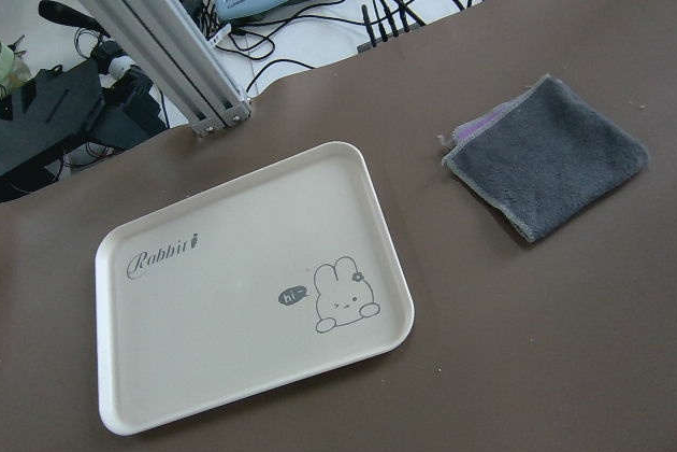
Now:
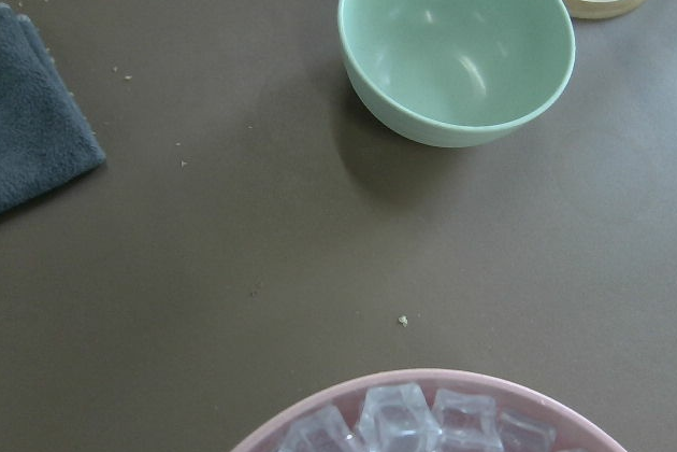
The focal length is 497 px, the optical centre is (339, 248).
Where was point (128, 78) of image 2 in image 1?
[643, 106]
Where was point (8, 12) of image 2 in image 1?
[552, 79]
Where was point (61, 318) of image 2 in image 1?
[651, 266]
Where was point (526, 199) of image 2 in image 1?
out of view
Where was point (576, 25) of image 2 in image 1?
out of view
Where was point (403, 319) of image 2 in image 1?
out of view
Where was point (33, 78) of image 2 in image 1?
[591, 115]
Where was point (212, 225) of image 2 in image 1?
out of view
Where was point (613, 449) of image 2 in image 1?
out of view
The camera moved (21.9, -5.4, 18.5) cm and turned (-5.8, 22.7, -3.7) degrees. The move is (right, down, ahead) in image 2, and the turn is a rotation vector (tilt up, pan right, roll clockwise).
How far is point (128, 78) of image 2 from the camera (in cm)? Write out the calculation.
Same point in image 1: (643, 106)
Lens distortion: small
With the camera's turn undone = (643, 106) rotated by (5.8, -22.7, 3.7) degrees = (429, 86)
Shift in x = 429 − 128 = 301 px
Pixels from centre = 429 − 339 = 90 px
Depth = (focal length × move right − pixels from centre × move ahead) ÷ shift = (497 × 21.9 − 90 × 18.5) ÷ 301 = (10884.3 − 1665) ÷ 301 = 9219.3 ÷ 301 = 30.6 cm
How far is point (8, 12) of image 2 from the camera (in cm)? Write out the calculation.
Same point in image 1: (552, 79)
Lens distortion: small
With the camera's turn undone = (552, 79) rotated by (5.8, -22.7, 3.7) degrees = (358, 45)
Shift in x = 358 − 8 = 350 px
Pixels from centre = 358 − 339 = 19 px
Depth = (focal length × move right − pixels from centre × move ahead) ÷ shift = (497 × 21.9 − 19 × 18.5) ÷ 350 = (10884.3 − 351.5) ÷ 350 = 10532.8 ÷ 350 = 30.1 cm
